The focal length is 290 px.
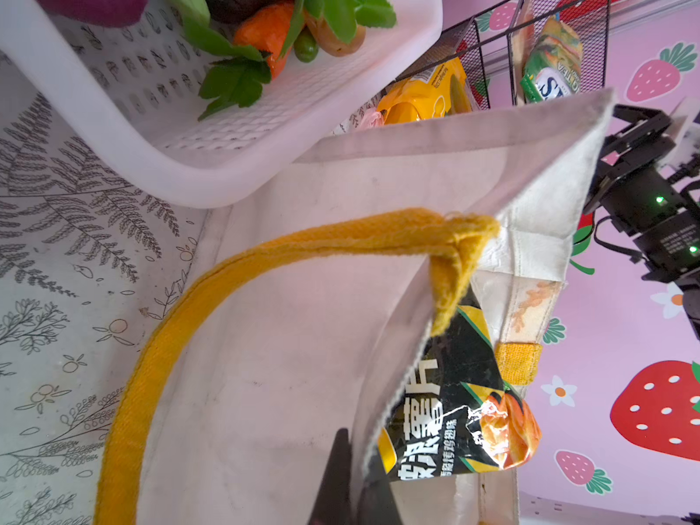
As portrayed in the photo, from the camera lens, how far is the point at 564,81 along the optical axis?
0.357 meters

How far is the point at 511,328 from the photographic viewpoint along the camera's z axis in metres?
0.209

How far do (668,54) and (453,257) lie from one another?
0.770 meters

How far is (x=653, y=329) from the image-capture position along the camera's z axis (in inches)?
20.33

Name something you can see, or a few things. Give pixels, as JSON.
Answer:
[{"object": "white tote", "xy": [293, 345]}]

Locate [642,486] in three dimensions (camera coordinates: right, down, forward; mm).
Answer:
(555, 397, 528)

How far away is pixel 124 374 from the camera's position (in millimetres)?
181

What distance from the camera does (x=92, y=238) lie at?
17.2 centimetres

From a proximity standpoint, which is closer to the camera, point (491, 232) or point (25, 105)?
point (491, 232)

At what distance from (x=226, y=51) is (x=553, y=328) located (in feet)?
2.328

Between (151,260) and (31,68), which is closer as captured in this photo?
(31,68)

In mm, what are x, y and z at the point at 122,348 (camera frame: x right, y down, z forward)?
(-140, 49, 181)

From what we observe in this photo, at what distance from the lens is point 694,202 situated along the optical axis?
0.285 metres

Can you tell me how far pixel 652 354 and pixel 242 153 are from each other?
742mm

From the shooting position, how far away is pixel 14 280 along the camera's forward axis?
0.148 m

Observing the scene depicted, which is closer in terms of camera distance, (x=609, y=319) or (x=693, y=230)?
(x=693, y=230)

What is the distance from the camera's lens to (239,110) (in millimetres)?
195

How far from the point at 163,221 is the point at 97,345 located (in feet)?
0.260
